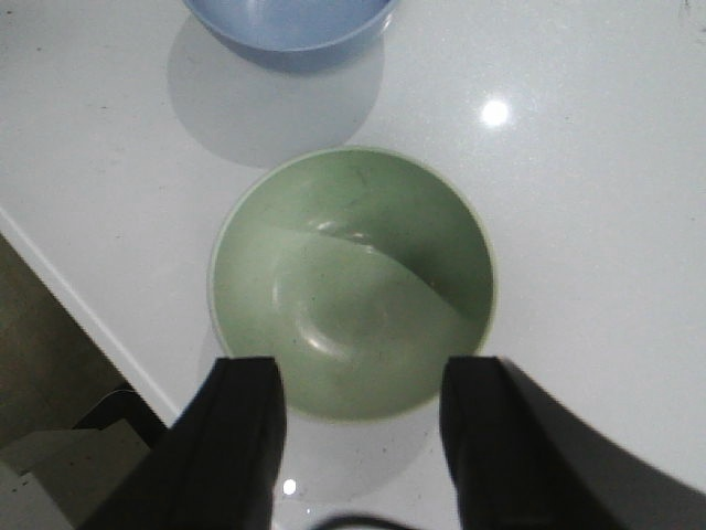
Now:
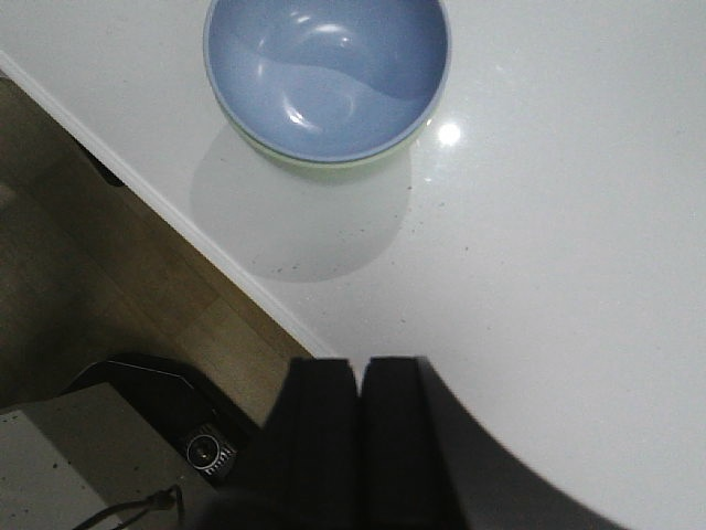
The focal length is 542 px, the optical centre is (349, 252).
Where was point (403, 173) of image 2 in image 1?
hidden
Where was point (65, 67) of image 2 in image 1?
[51, 216]
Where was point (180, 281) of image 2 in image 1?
hidden
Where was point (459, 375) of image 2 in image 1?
out of view
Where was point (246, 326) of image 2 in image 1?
hidden
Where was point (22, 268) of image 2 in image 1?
hidden
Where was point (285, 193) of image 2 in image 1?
hidden
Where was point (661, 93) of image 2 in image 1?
out of view
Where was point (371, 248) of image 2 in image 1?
[389, 473]
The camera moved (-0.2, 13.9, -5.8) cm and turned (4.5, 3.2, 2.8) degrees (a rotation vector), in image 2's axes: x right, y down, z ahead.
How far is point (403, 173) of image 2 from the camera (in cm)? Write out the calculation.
In image 1: hidden, so can't triangulate
Estimated depth ≈ 35.3 cm
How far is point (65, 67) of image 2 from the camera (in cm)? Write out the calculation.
In image 1: (51, 216)
Lens distortion: small
Corrected for the turn = (51, 216) rotated by (-4.5, -3.2, -2.8) degrees = (10, 274)
Parallax in y = 274 − 67 = 207 px
Pixels from centre = 274 − 252 = 22 px
Depth = (focal length × move down − pixels from centre × move ahead) / parallax = (542 × 13.9 − 22 × (-5.8)) / 207 = (7533.8 − (-127.6)) / 207 = 7661.4 / 207 = 37.0 cm
